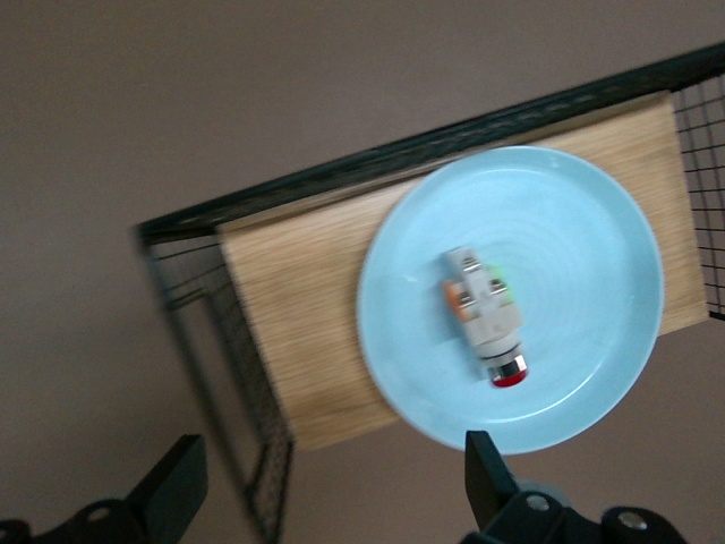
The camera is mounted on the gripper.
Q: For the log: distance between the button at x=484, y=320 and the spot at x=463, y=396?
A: around 0.061 m
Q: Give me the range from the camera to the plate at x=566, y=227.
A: around 0.265 m
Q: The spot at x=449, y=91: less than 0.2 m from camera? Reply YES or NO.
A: NO
